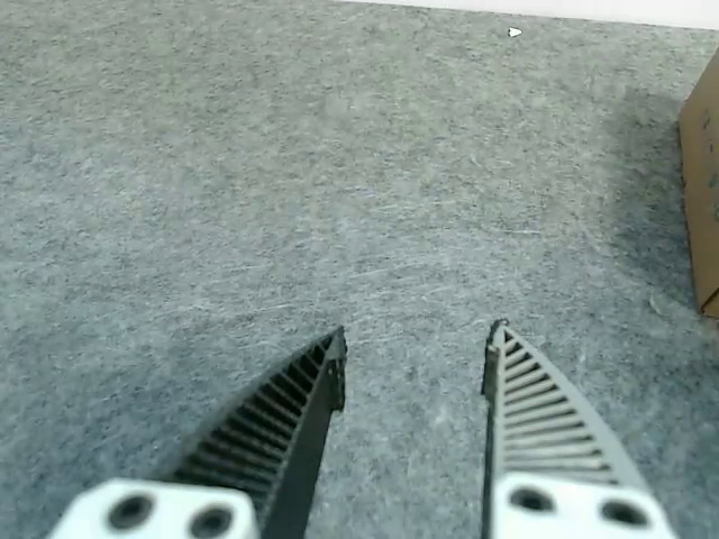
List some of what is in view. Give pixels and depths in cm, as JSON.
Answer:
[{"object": "grey desk", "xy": [281, 168], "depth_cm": 27.8}]

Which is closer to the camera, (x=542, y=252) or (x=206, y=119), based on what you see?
(x=542, y=252)

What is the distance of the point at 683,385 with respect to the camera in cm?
20.4

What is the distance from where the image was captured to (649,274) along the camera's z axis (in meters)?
0.238

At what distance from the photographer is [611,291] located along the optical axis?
0.232 meters

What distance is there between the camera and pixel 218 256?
0.785 feet

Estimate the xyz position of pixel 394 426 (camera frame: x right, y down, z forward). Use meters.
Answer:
(0.013, 0.059, 0.191)

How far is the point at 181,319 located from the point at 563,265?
0.176 m

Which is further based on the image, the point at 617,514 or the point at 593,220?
the point at 593,220

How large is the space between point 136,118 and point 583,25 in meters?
0.328

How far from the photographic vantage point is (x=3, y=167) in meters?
0.273

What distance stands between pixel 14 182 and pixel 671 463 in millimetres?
327

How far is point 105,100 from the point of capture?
31.2 cm

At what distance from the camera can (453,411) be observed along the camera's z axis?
0.640ft

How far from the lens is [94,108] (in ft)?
1.007

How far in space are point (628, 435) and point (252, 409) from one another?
0.511 ft

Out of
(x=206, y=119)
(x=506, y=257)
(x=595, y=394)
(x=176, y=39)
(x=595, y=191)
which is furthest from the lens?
(x=176, y=39)

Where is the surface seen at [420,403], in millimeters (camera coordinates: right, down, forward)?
(24, 52, 197)
